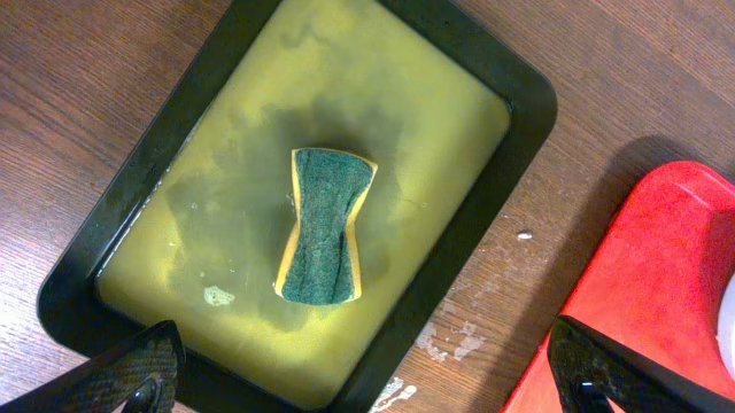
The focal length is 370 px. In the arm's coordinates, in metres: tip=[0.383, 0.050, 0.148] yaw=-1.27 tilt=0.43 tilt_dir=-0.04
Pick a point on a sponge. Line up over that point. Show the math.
Sponge: pixel (317, 281)
Where the gripper would land: (333, 254)
Error right in the image ≈ -0.009 m
Error up in the image ≈ -0.015 m
Image right, in the arm's axes = (cos(yaw), sin(yaw)) = (cos(-1.27), sin(-1.27)) = (0.296, -0.955)
Image up, in the arm's axes = (-sin(yaw), cos(yaw)) = (0.955, 0.296)
Move = error right × image right + error up × image up = -0.009 × (0.296, -0.955) + (-0.015) × (0.955, 0.296) = (-0.017, 0.004) m
New position = tip + move = (0.383, 0.050) + (-0.017, 0.004) = (0.366, 0.054) m
Distance to move = √((-0.017)² + 0.004²) = 0.017 m
Lined up already (within 0.02 m)? 0.017 < 0.02, so yes
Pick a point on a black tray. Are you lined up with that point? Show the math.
Black tray: pixel (80, 322)
Where the gripper would land: (333, 254)
Error right in the image ≈ -0.139 m
Error up in the image ≈ -0.037 m
Image right, in the arm's axes = (cos(yaw), sin(yaw)) = (cos(-1.27), sin(-1.27)) = (0.296, -0.955)
Image up, in the arm's axes = (-sin(yaw), cos(yaw)) = (0.955, 0.296)
Move = error right × image right + error up × image up = -0.139 × (0.296, -0.955) + (-0.037) × (0.955, 0.296) = (-0.076, 0.122) m
New position = tip + move = (0.383, 0.050) + (-0.076, 0.122) = (0.307, 0.172) m
Distance to move = √((-0.076)² + 0.122²) = 0.144 m
Lined up (within 0.02 m)? 0.144 ≥ 0.02, so no
